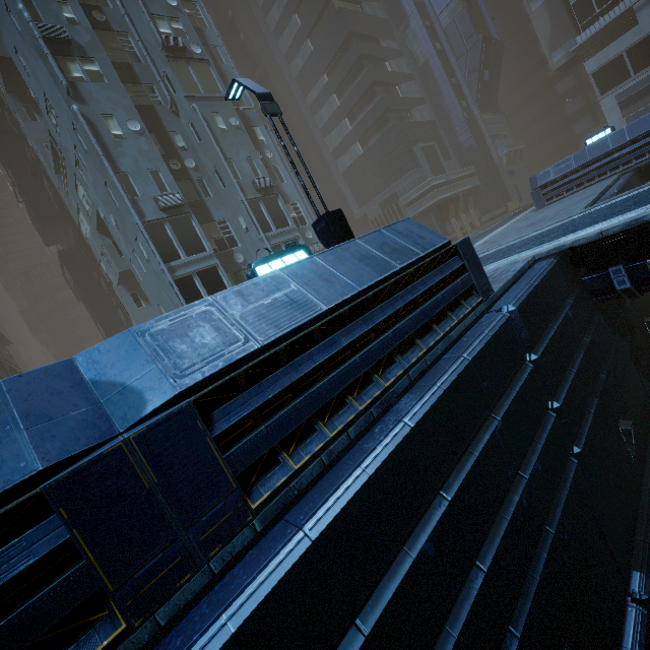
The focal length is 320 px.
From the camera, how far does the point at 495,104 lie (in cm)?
4025

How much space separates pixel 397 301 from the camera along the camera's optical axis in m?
4.52

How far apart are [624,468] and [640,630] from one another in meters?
2.92

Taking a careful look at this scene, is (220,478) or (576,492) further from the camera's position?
(576,492)

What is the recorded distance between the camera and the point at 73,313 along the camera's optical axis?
53.0 meters

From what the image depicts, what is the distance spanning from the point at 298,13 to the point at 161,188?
3279cm

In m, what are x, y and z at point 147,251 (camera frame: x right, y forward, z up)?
(-8.61, 15.80, 3.58)

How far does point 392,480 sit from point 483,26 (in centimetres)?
5058

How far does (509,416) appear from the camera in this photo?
4.62 m

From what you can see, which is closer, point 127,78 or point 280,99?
point 127,78

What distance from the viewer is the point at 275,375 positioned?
3252 millimetres

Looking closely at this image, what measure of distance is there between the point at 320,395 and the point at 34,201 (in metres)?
35.7

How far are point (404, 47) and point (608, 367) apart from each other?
43.8m

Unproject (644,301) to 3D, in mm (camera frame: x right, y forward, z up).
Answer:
(11855, 12062, 886)

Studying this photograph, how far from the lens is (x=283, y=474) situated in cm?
302

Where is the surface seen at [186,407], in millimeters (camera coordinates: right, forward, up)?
(-1136, 2662, -678)

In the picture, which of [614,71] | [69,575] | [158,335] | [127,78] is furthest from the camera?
[614,71]

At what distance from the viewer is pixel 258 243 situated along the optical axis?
1961 centimetres

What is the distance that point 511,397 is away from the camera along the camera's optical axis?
4801mm

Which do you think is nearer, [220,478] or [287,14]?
[220,478]

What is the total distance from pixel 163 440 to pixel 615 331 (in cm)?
1093

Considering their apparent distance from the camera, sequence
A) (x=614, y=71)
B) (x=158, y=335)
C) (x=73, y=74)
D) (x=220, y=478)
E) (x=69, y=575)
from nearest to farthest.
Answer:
(x=69, y=575)
(x=220, y=478)
(x=158, y=335)
(x=73, y=74)
(x=614, y=71)

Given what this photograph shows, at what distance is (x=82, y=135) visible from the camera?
1532 cm
